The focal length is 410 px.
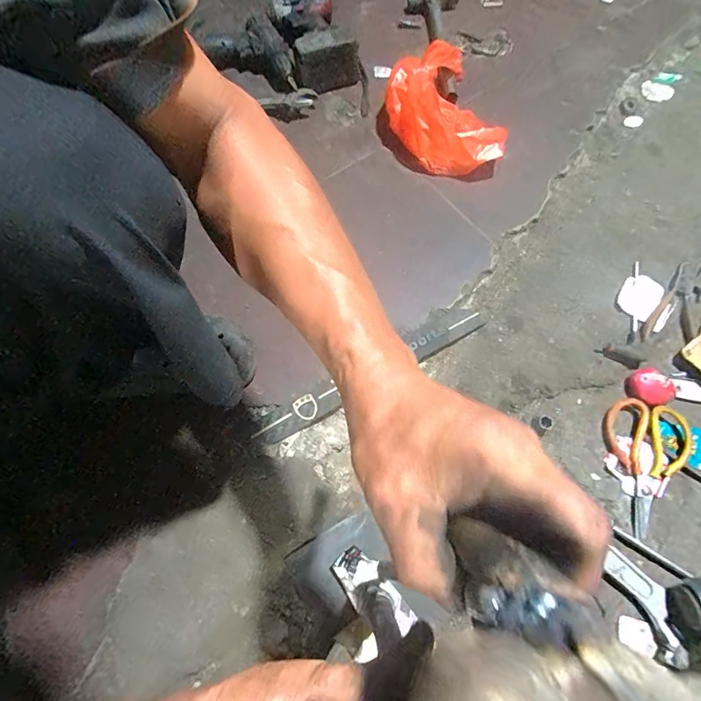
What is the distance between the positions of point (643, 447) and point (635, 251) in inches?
11.35

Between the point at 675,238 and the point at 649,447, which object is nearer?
the point at 649,447

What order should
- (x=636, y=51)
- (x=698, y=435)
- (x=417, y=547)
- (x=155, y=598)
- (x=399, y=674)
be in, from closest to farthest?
(x=417, y=547) → (x=399, y=674) → (x=155, y=598) → (x=698, y=435) → (x=636, y=51)

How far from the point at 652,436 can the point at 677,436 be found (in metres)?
0.04

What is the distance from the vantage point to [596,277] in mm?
605

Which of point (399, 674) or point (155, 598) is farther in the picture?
point (155, 598)

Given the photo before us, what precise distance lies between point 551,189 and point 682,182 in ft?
0.73

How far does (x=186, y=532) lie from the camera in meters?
0.47

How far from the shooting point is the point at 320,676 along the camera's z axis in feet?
0.70

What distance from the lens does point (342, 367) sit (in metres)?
0.21

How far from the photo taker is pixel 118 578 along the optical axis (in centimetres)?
45.2

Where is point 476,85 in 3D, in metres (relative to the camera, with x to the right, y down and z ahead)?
(0.231, -0.484, 0.747)

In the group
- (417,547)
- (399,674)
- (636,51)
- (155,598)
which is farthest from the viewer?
(636,51)

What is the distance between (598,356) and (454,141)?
1.261 feet

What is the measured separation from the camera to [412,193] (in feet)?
2.17

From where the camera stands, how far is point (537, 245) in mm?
619

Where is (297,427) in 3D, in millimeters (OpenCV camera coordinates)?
(-67, 97, 514)

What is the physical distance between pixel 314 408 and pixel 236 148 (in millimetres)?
339

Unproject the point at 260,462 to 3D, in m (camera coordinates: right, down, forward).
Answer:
(-0.110, 0.137, 0.503)

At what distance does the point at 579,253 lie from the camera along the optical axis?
2.029ft

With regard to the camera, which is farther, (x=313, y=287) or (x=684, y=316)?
(x=684, y=316)

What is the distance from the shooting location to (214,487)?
491mm

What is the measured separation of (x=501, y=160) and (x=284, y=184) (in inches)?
20.53
